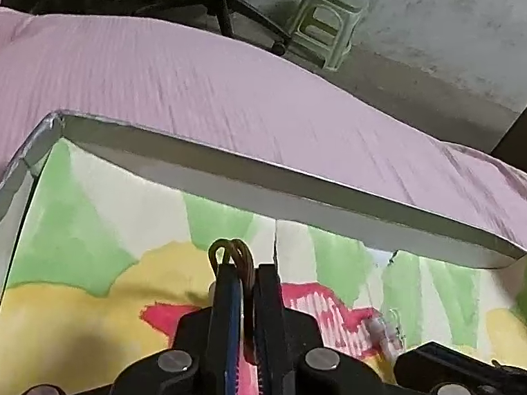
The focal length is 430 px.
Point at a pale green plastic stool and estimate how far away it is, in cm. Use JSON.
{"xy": [322, 25], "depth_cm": 173.7}
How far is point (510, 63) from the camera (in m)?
2.177
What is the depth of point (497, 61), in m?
2.165
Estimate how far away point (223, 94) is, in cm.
30.9
